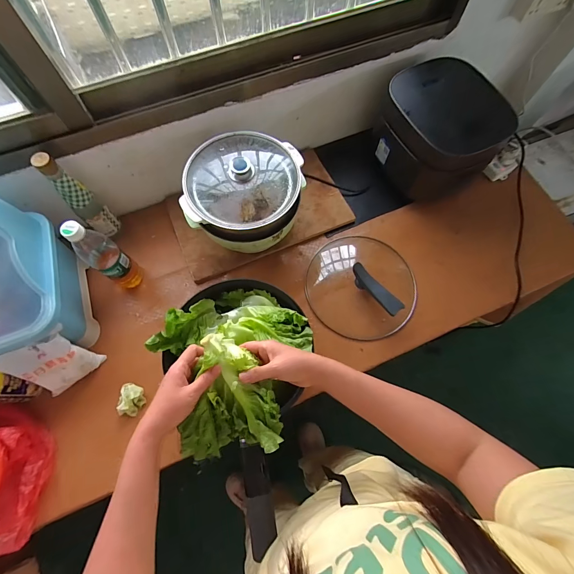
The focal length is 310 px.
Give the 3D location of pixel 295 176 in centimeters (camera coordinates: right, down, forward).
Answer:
(1.8, -22.7, 63.9)

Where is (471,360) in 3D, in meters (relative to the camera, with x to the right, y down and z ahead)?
(0.914, 0.364, 1.539)

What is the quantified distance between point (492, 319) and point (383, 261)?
639 millimetres

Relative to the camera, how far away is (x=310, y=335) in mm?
571

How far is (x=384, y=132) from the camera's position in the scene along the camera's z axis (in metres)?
0.759

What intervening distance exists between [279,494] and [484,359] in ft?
3.770

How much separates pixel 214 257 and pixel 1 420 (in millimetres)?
517

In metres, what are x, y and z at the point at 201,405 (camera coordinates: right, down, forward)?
(-0.115, 0.159, 0.416)

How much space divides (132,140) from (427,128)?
0.638 metres

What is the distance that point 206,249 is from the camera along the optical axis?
770mm

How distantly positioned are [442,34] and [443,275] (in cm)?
56.3

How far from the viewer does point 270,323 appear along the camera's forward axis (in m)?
0.577

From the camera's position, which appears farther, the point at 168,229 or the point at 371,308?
the point at 168,229

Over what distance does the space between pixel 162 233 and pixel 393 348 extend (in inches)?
24.87

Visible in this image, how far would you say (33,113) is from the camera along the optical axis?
55.5 centimetres

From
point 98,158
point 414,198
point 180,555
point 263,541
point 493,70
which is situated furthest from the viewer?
point 180,555

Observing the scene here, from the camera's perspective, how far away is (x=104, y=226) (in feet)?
2.389

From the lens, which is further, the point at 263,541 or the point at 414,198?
the point at 414,198

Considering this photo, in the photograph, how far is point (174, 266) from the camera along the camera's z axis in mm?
765

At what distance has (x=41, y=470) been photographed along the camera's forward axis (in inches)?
23.49

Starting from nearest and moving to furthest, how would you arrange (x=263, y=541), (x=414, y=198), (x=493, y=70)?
(x=263, y=541), (x=414, y=198), (x=493, y=70)

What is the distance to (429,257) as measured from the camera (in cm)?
81.4

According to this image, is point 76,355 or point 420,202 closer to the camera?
point 76,355
